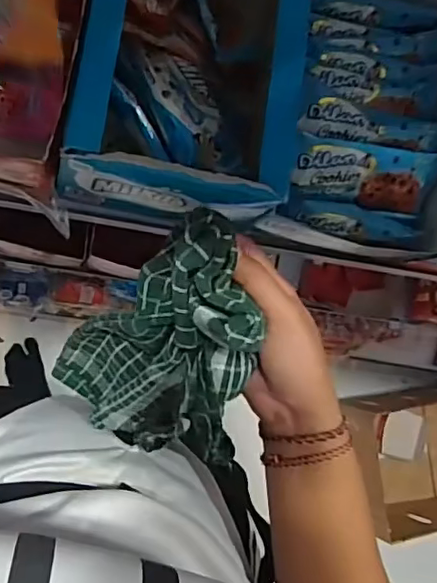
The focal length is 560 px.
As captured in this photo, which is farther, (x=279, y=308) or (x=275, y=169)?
(x=275, y=169)

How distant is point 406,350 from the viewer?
140.9 centimetres

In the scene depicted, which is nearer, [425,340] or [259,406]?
[259,406]

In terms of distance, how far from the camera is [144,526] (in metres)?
0.331

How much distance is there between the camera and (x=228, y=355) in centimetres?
34.2

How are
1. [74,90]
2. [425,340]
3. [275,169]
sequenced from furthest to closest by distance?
1. [425,340]
2. [275,169]
3. [74,90]

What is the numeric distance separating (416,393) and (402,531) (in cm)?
33.6

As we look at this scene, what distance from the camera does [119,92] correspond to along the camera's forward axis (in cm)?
39.1

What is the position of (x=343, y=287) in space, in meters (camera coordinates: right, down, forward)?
(0.185, -0.004, 0.917)

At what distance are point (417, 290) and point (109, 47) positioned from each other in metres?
0.706

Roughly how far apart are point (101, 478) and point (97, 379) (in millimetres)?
76

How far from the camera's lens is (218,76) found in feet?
1.501

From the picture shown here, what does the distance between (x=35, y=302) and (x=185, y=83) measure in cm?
71.6

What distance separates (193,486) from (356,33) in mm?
363

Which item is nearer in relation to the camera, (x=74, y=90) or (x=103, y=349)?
(x=74, y=90)

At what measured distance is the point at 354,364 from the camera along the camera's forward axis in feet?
4.835

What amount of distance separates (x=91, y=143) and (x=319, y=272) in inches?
24.00

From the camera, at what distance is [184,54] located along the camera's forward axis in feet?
1.417

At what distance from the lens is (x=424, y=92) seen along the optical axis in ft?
1.528

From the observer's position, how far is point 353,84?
1.435 feet

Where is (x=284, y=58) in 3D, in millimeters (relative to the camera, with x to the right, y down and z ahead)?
(39, -149, 379)

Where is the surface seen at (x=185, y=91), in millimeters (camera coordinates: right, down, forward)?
(-26, -142, 409)

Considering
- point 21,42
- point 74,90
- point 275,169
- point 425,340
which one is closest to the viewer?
point 21,42
